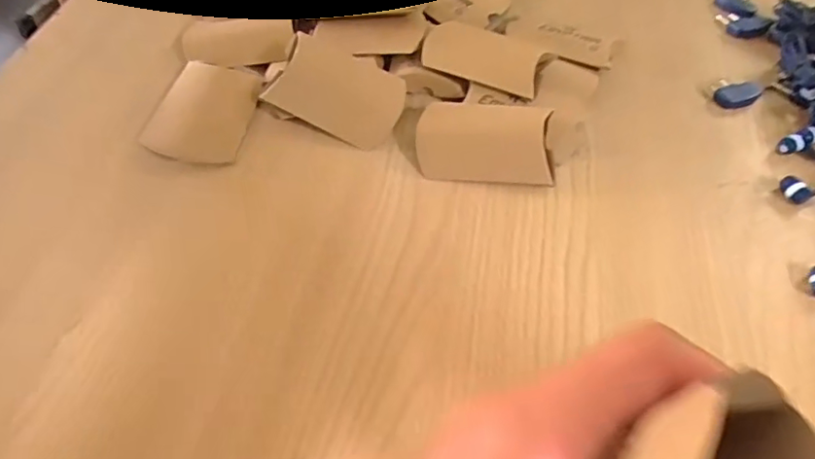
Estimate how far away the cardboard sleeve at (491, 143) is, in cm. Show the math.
Opposite edges: (414, 140), (545, 147)
Real span ≈ 8.5 cm
Span in the image = √((545 − 414)² + (147 − 140)²) = 131 px
Focal length ≈ 570 px
Distance = focal length × real span / span in the image = 570 × 8.5 / 131 = 37.0 cm
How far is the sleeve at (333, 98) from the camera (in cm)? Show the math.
Opposite edges: (286, 63), (398, 119)
Real span ≈ 8.4 cm
Span in the image = √((398 − 286)² + (119 − 63)²) = 125 px
Distance = focal length × real span / span in the image = 570 × 8.4 / 125 = 38.3 cm
